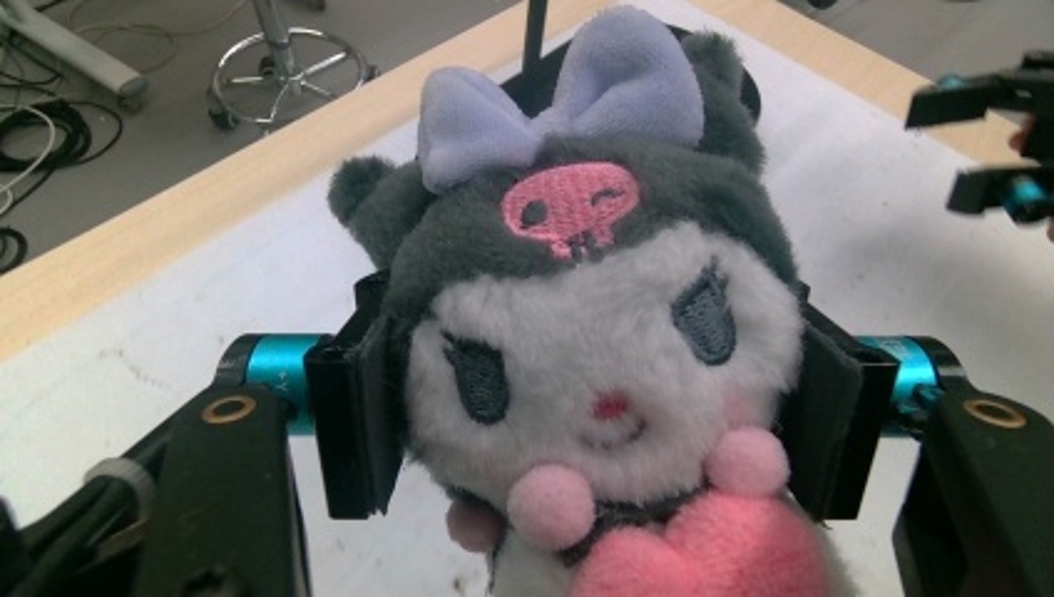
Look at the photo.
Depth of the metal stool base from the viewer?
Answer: Approx. 1139 mm
